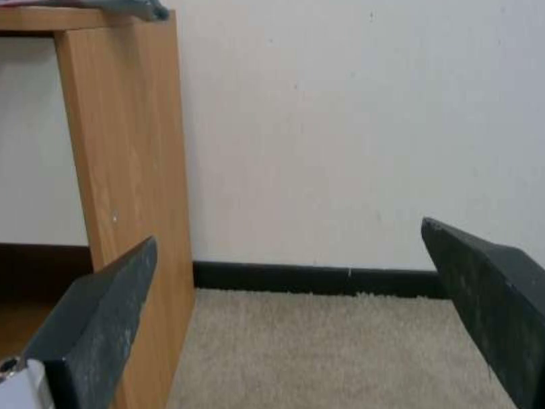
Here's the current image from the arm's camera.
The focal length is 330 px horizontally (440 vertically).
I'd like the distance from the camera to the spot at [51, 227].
About 333mm
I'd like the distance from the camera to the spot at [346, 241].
About 751mm
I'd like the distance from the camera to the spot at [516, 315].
About 83mm
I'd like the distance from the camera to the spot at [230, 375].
About 597mm
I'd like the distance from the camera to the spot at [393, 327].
About 709mm
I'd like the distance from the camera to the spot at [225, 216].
About 725mm
